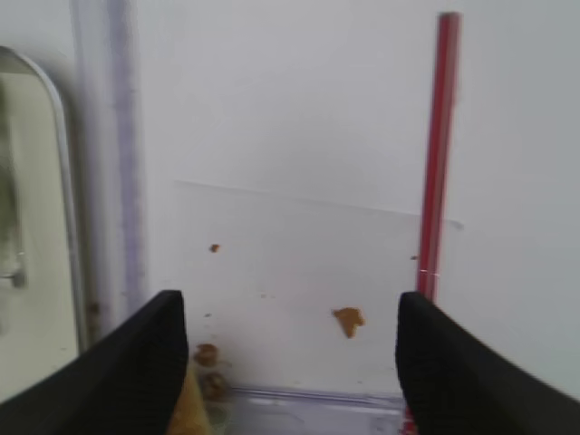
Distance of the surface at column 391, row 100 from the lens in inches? 9.0
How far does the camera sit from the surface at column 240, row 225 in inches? 9.7
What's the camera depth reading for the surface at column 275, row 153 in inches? 9.3
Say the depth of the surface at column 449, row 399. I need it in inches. 3.4
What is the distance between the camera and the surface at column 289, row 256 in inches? 9.8
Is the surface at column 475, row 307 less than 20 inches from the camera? yes
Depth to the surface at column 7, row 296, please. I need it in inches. 10.2
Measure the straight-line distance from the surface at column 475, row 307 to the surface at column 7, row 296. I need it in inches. 10.6
